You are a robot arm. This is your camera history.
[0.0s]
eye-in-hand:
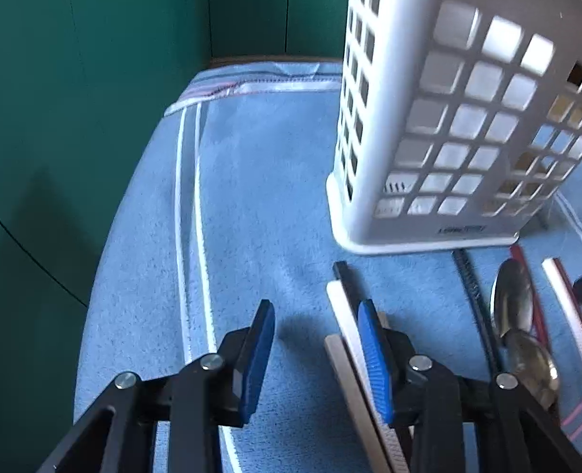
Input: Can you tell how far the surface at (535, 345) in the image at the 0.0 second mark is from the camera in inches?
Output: 4.5
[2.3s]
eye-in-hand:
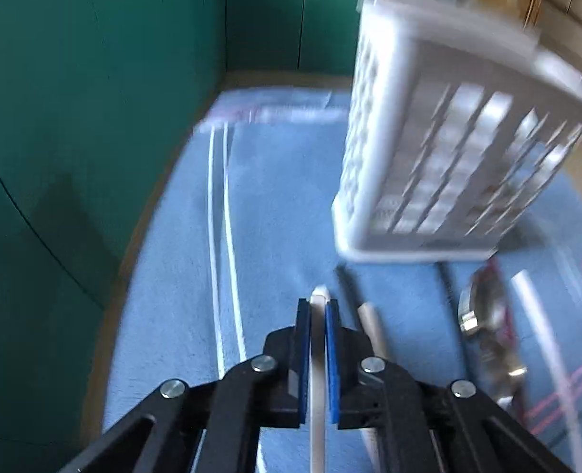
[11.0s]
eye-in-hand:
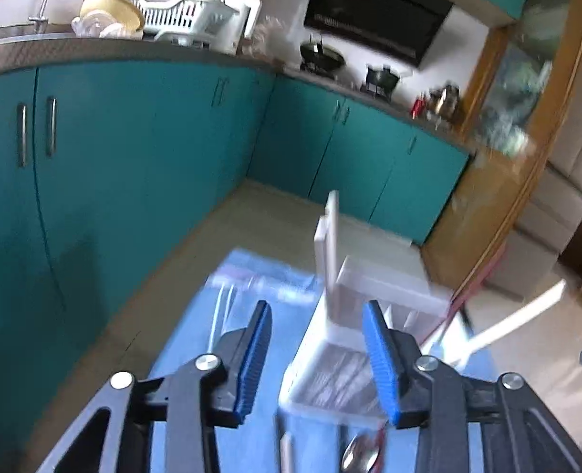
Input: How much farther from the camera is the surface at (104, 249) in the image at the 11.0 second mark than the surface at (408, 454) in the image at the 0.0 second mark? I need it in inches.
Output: 21.3
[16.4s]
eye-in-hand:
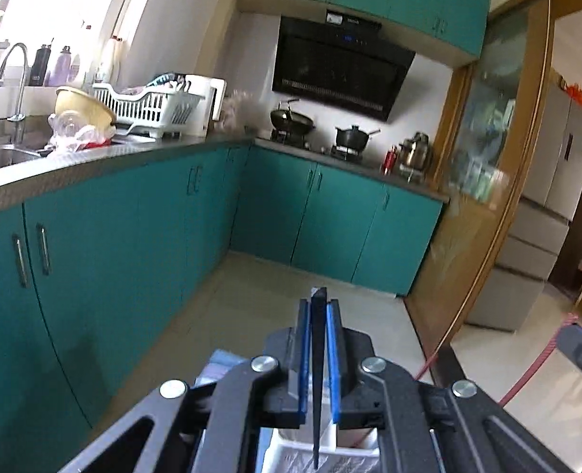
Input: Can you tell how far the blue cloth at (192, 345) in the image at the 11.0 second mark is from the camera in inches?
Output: 13.0
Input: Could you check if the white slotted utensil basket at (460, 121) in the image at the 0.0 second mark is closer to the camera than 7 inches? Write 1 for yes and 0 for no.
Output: 1
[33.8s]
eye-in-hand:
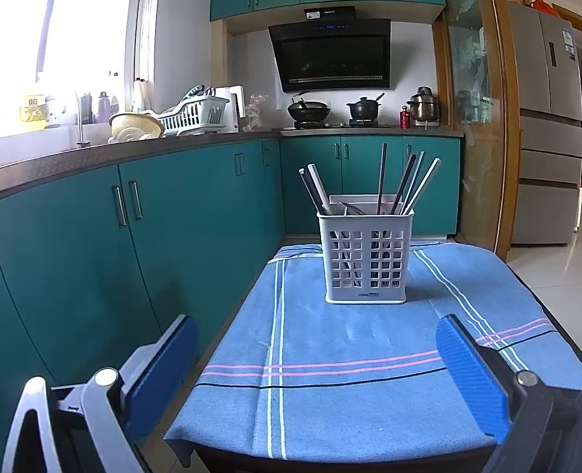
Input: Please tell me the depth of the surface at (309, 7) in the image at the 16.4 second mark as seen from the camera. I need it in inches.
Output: 60.3
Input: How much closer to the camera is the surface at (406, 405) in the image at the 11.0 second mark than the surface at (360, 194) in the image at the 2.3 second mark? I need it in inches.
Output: 3.6
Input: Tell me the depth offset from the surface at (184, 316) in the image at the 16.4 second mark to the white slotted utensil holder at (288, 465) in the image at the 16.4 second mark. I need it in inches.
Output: -38.9
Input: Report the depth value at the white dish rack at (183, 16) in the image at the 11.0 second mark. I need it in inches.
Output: 27.2
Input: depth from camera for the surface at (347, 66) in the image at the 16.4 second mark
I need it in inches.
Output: 67.9
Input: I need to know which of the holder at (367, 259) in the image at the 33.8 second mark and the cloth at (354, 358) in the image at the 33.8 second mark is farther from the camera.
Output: holder
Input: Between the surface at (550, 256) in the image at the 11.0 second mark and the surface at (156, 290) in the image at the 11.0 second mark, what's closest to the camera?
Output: surface at (156, 290) in the image at the 11.0 second mark
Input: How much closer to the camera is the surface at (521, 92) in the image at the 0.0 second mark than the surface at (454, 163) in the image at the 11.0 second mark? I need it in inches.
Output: 59.5
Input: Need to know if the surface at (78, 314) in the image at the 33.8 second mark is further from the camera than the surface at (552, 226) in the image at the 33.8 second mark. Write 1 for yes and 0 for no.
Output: 0
